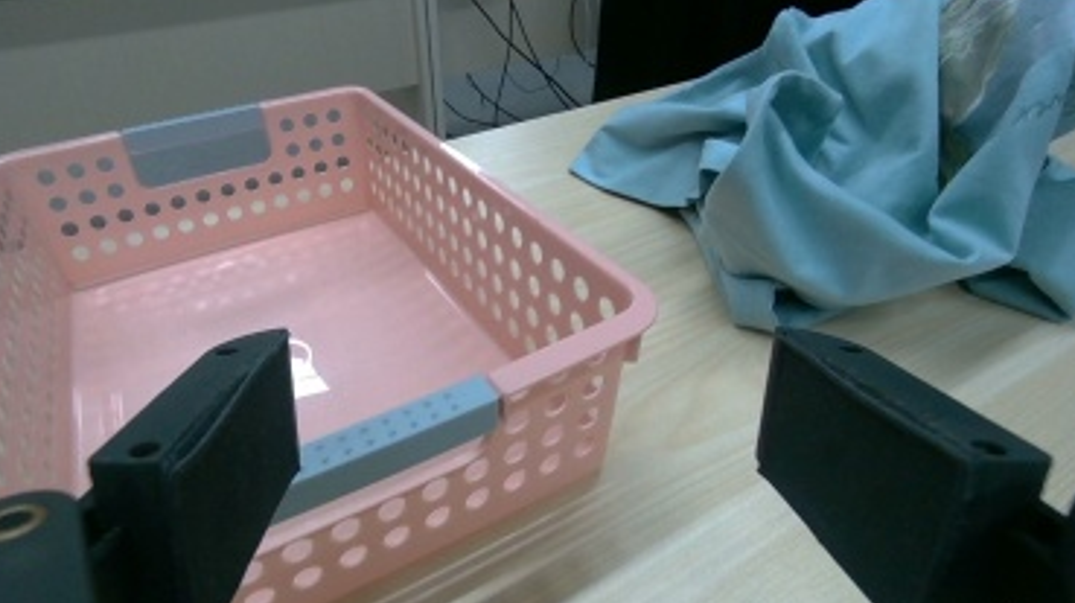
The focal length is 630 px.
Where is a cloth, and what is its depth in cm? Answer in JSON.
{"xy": [866, 173], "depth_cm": 32.7}
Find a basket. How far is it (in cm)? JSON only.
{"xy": [502, 260], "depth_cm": 28.3}
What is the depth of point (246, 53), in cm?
146.6
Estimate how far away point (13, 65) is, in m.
1.260
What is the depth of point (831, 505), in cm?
8.2
